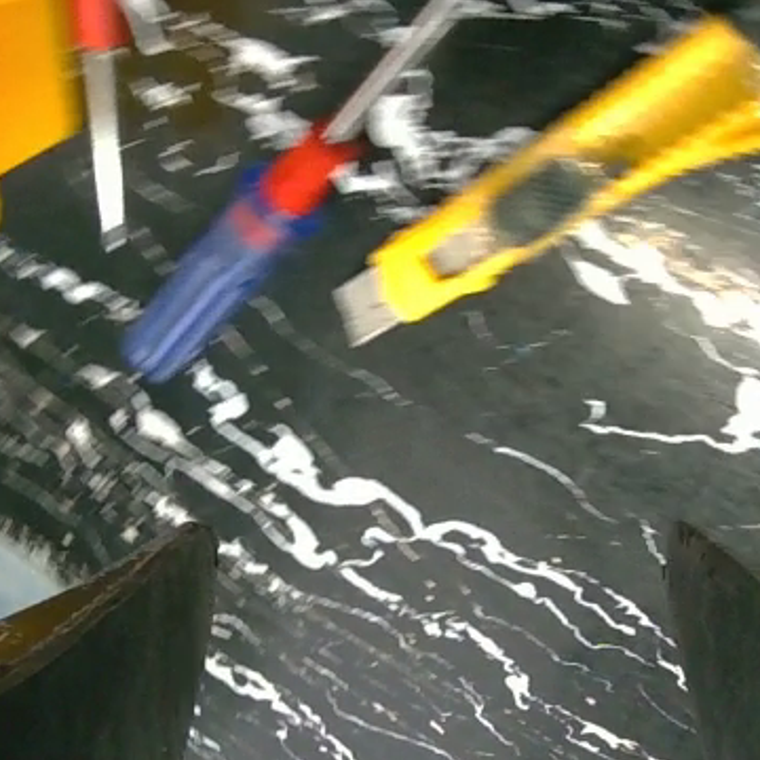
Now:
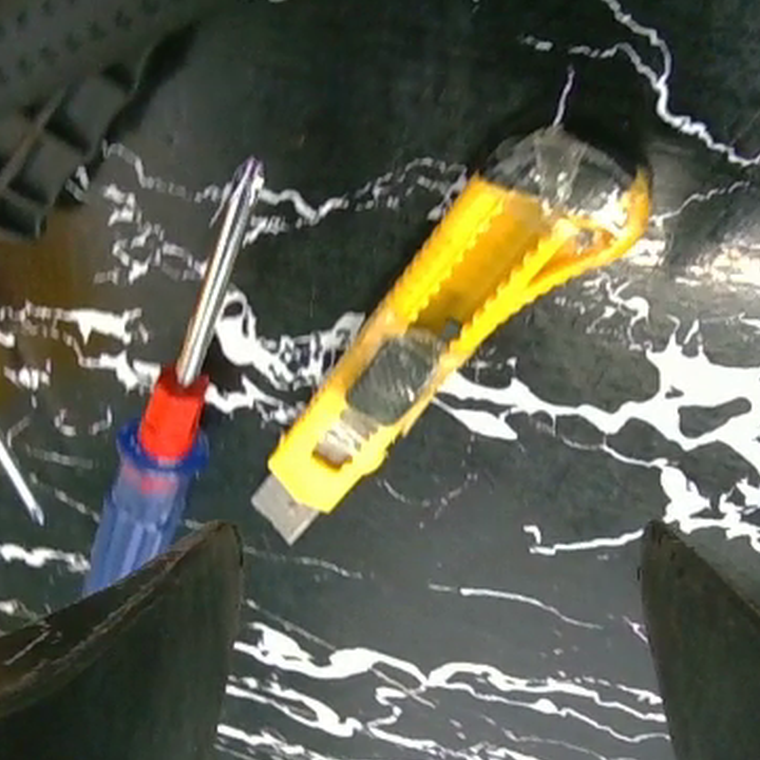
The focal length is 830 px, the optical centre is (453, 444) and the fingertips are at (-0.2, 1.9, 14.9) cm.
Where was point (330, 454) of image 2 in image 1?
[440, 264]
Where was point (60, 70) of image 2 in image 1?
out of view
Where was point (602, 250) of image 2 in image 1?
out of view
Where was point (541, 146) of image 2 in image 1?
out of view
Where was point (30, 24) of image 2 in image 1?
out of view
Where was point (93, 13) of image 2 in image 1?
out of view
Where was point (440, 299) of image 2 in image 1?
[617, 135]
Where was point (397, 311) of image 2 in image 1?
[574, 133]
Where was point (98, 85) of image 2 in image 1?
out of view
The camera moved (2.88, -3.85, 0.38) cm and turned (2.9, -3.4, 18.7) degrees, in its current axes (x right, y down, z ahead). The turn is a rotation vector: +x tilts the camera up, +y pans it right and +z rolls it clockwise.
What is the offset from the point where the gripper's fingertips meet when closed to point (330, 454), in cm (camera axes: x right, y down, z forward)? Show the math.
Same point in image 1: (440, 264)
Lens distortion: small
With the camera's turn undone = (440, 264) rotated by (-2.9, 3.4, -18.7) degrees = (439, 313)
Shift in y = 313 - 454 = -141 px
Pixels from centre = 313 - 444 = -131 px
Depth = (focal length * move down - pixels from centre * move ahead) / shift = (830 * (-3.85) - (-131) * 0.38) / (-141) = (-3195.5 - (-49.78)) / (-141) = -3145.72 / (-141) = 22.3 cm
Right of the camera = (x - centre x) * depth / focal length = (330 - 453) * 22.3 / 830 = -3.3 cm
Down from the camera = (y - centre y) * depth / focal length = (454 - 444) * 22.3 / 830 = 0.3 cm
Offset = (right, down, depth) - fingertips = (-3.3, 0.3, 22.3) - (-0.2, 1.9, 14.9) = (-3.1, -1.6, 7.4) cm
Is that point where the fingertips would close? no
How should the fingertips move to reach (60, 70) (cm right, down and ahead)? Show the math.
Same point in image 1: out of view, so can't triangulate
Estimated depth ≈ 14.0 cm
Right of the camera = (x - centre x) * depth / focal length = (60 - 453) * 14.0 / 830 = -6.6 cm
Down from the camera = (y - centre y) * depth / focal length = (70 - 444) * 14.0 / 830 = -6.3 cm
Offset = (right, down, depth) - fingertips = (-6.6, -6.3, 14.0) - (-0.2, 1.9, 14.9) = (-6.4, -8.2, -0.9) cm
Is that point where the fingertips would close? no
